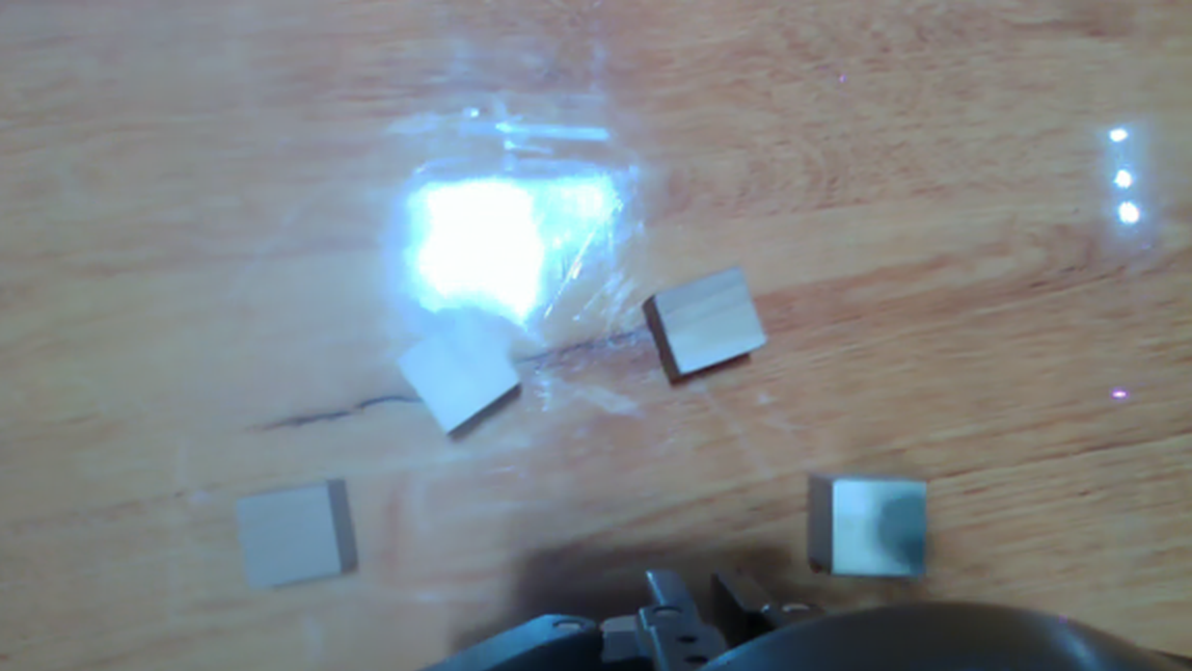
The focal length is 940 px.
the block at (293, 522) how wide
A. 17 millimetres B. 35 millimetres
B. 35 millimetres
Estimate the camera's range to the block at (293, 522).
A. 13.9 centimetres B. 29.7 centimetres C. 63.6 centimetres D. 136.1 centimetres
B. 29.7 centimetres
